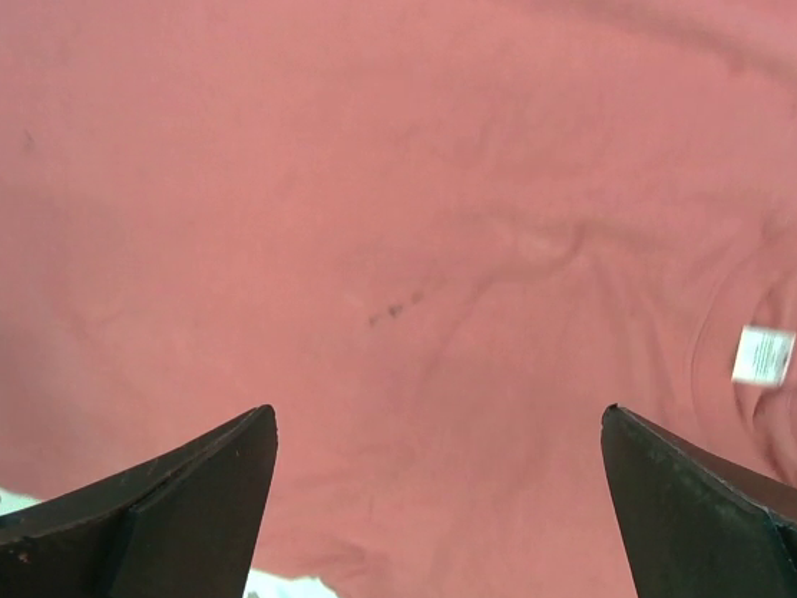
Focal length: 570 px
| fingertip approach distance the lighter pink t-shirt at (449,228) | 17 centimeters |
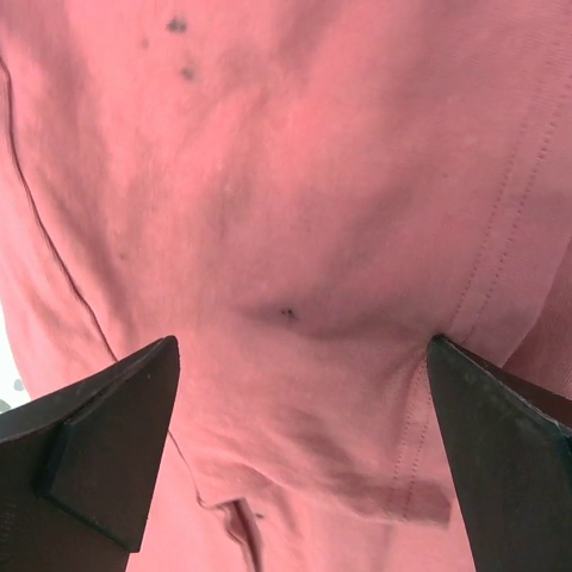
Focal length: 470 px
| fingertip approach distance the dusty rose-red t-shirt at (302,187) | 3 centimeters |
